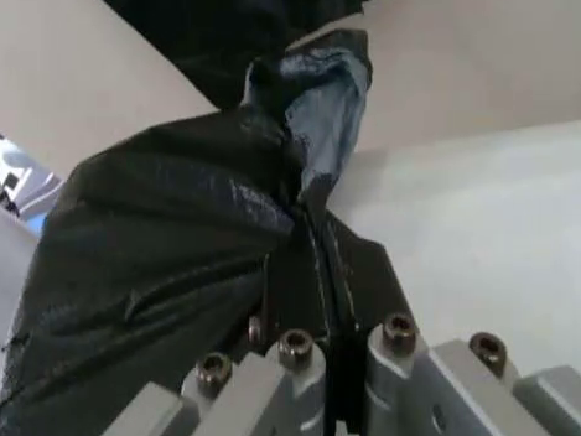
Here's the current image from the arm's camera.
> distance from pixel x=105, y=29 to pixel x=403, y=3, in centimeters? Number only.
39.5
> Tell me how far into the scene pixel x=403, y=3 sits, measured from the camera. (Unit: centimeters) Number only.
46.9
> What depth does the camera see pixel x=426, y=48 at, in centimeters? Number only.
49.7
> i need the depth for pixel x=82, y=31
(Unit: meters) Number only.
0.562
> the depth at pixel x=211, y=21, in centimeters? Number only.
48.3
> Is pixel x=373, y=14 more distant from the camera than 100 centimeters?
No.
